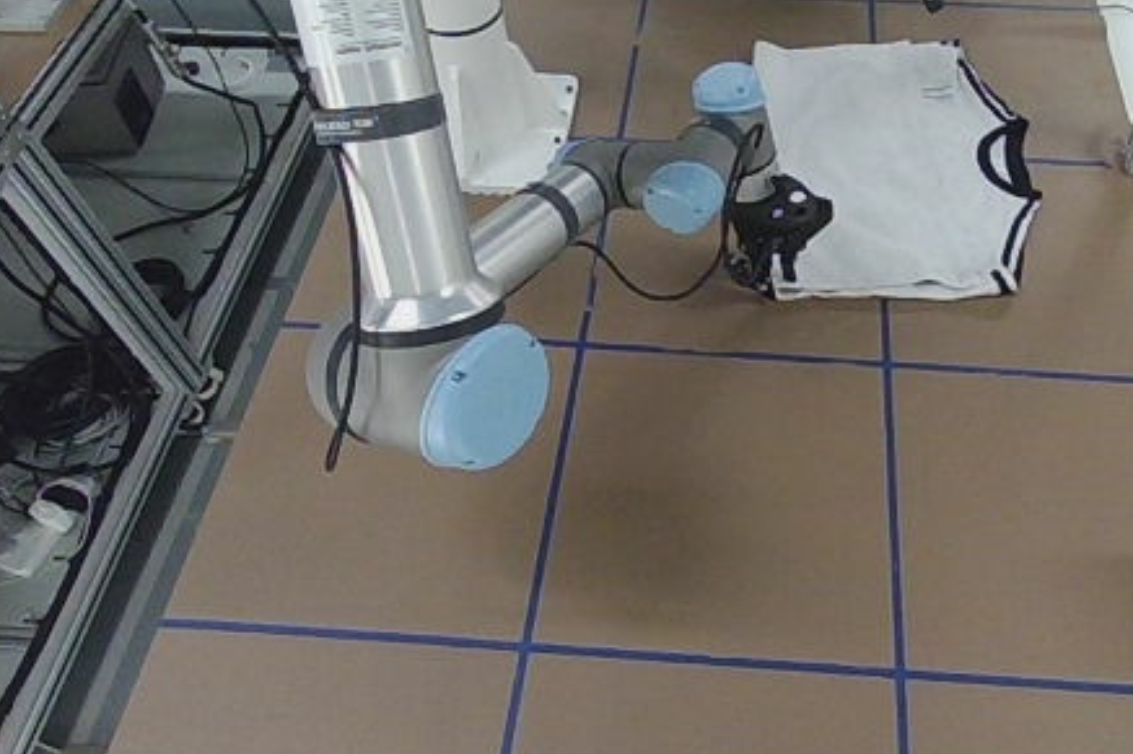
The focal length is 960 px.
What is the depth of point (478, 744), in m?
0.965
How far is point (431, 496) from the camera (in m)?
1.126
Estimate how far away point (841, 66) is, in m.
1.561
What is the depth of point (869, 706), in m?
0.987
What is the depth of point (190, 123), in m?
2.593
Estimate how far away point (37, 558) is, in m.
1.852
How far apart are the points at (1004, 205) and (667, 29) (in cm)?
65.9
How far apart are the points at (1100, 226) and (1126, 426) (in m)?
0.347
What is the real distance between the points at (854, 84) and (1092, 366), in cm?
60.6
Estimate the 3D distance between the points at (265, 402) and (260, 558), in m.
0.213
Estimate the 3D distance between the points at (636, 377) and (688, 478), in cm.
16.1
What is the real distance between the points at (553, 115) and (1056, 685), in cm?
104.6
